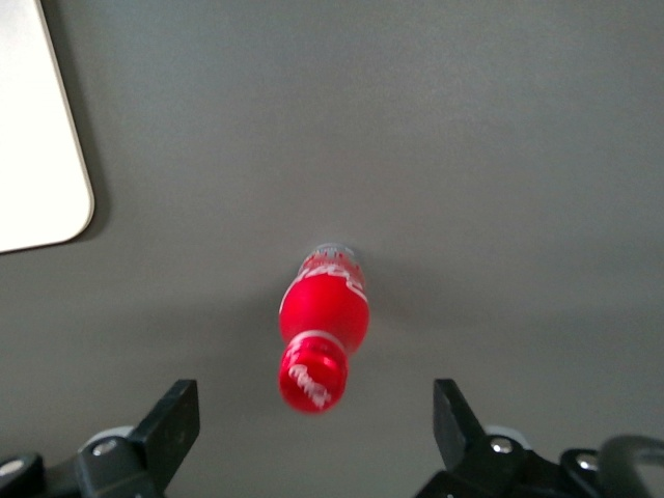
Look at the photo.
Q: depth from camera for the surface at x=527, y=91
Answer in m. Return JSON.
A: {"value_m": 0.302}
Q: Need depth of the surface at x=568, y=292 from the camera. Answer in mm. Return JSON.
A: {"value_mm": 327}
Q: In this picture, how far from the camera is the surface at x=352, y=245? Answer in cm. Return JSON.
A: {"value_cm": 32.1}
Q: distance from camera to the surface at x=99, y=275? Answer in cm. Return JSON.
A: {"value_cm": 32.6}
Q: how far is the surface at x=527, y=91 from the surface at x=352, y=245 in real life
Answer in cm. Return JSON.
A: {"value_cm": 17.8}
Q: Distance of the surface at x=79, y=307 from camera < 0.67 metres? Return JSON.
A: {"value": true}
